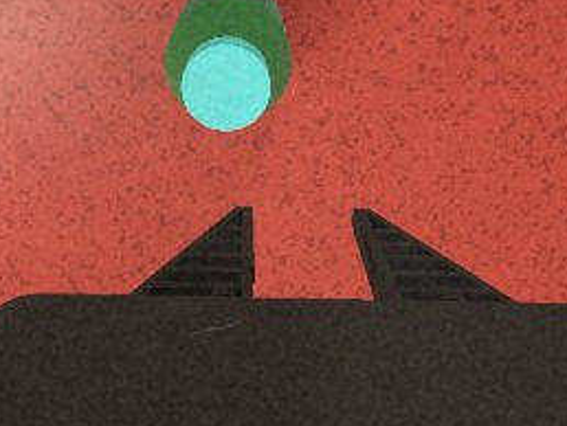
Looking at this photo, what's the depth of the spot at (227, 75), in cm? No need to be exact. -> 23 centimetres
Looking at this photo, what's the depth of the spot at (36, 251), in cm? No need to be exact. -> 37 centimetres
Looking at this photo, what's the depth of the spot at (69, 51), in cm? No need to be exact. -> 32 centimetres
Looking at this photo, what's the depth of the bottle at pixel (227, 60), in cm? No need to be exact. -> 22 centimetres
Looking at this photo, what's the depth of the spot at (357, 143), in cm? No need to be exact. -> 35 centimetres
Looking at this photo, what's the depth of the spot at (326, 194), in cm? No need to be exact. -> 37 centimetres
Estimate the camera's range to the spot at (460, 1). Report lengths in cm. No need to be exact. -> 32 centimetres
